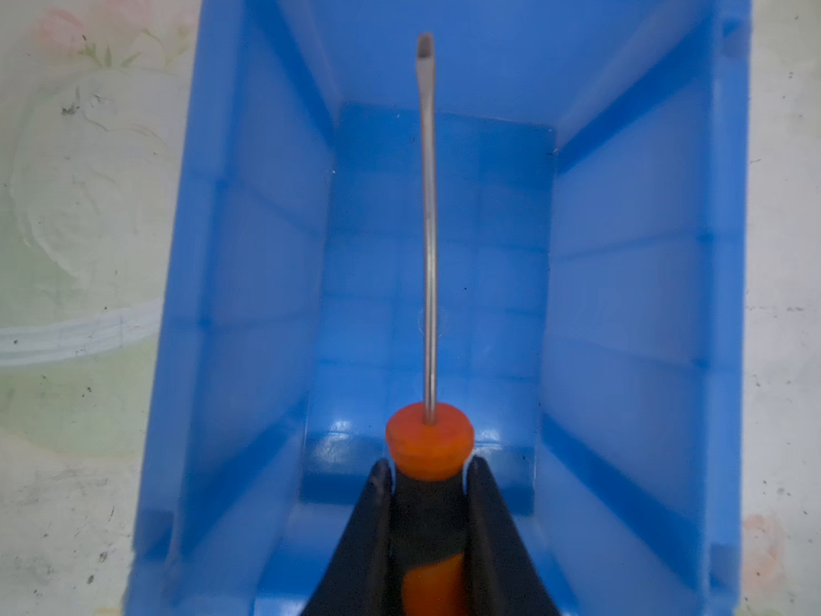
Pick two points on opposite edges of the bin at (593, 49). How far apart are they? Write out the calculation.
True size ~ 15.2 cm
Edges: (168, 278), (742, 289)
Size in the image = sqrt((742 - 168)**2 + (289 - 278)**2) = 574 px
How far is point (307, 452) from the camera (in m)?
0.197
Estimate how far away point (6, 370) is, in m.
0.193
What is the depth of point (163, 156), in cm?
20.4
